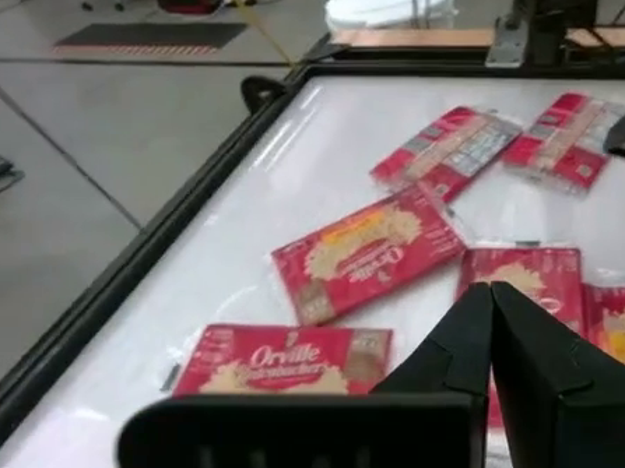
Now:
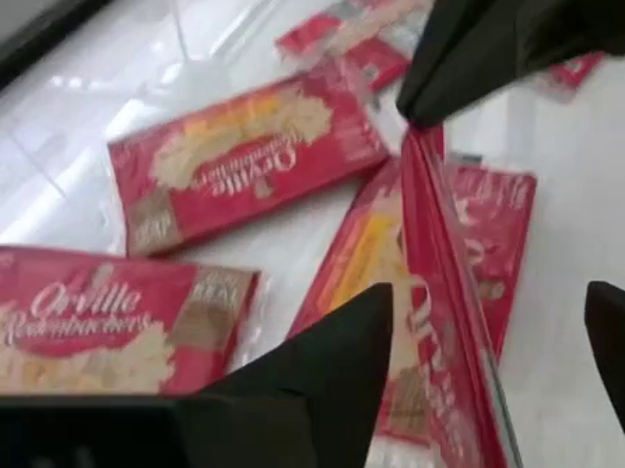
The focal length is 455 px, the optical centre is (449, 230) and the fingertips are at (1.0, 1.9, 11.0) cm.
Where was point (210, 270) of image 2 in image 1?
[360, 331]
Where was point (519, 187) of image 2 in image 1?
[571, 257]
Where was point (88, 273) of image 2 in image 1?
[283, 338]
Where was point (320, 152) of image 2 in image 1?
[417, 248]
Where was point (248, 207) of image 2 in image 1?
[375, 288]
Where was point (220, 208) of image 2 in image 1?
[357, 290]
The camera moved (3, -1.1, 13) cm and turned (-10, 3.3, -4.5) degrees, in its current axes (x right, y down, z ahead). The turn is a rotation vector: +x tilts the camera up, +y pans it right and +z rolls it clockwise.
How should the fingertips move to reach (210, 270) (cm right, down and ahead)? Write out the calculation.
In image 1: (360, 331)
Lens distortion: small
Without the rotation = (360, 331) rotated by (10, -3.3, 4.5) degrees = (330, 243)
Disparity in x = 330 − 210 = 120 px
Pixels from centre = 330 − 449 = -119 px
Depth = (focal length × move right − pixels from centre × move ahead) ÷ disparity = (455 × 3 − (-119) × 13) ÷ 120 = (1365 − (-1547)) ÷ 120 = 2912 ÷ 120 = 24.3 cm
Right of the camera = (x − centre x) × depth ÷ focal length = (210 − 449) × 24.3 ÷ 455 = -12.8 cm
Down from the camera = (y − centre y) × depth ÷ focal length = (270 − 230) × 24.3 ÷ 455 = 2.1 cm
Offset = (right, down, depth) − fingertips = (-12.8, 2.1, 24.3) − (1.0, 1.9, 11.0) = (-13.8, 0.2, 13.3) cm
Is that point where the fingertips would close? no
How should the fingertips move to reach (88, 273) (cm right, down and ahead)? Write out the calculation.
In image 1: (283, 338)
Lens distortion: small
Without the rotation = (283, 338) rotated by (10, -3.3, 4.5) degrees = (252, 244)
Disparity in x = 252 − 88 = 164 px
Pixels from centre = 252 − 449 = -197 px
Depth = (focal length × move right − pixels from centre × move ahead) ÷ disparity = (455 × 3 − (-197) × 13) ÷ 164 = (1365 − (-2561)) ÷ 164 = 3926 ÷ 164 = 23.9 cm
Right of the camera ≈ -19.3 cm
Down from the camera ≈ 2.3 cm
Offset = (right, down, depth) − fingertips = (-19.3, 2.3, 23.9) − (1.0, 1.9, 11.0) = (-20.3, 0.4, 12.9) cm
Is that point where the fingertips would close? no
